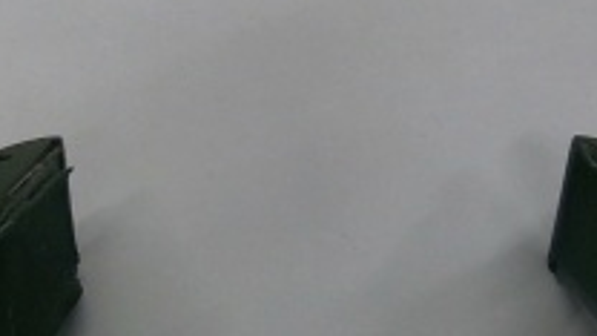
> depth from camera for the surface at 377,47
approx. 12.8 centimetres
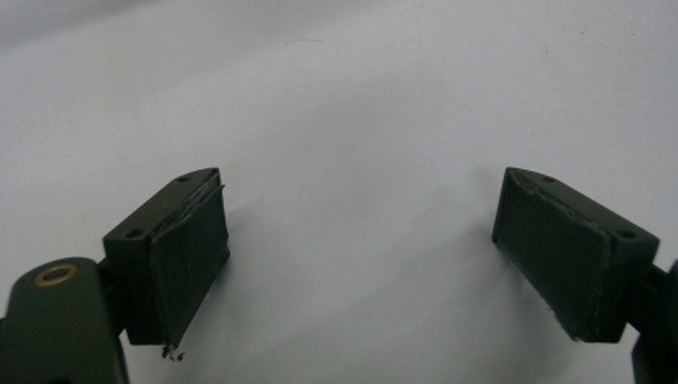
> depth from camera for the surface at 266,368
approx. 9.3 centimetres
